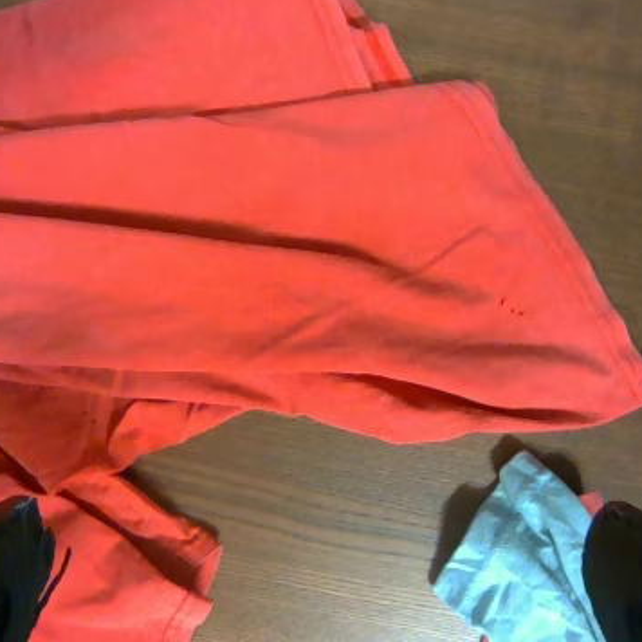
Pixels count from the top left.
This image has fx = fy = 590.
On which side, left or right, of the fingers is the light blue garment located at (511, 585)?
The answer is right.
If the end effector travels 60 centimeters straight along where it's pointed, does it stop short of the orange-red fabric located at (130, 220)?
No.
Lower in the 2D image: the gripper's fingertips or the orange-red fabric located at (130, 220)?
In the 2D image, the gripper's fingertips appear lower than the orange-red fabric located at (130, 220).
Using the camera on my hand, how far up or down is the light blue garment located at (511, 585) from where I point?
Jog 19.6 centimeters down.
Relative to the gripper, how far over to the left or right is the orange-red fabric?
About 11.4 centimeters left, I think.
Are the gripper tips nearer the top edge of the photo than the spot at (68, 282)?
No.
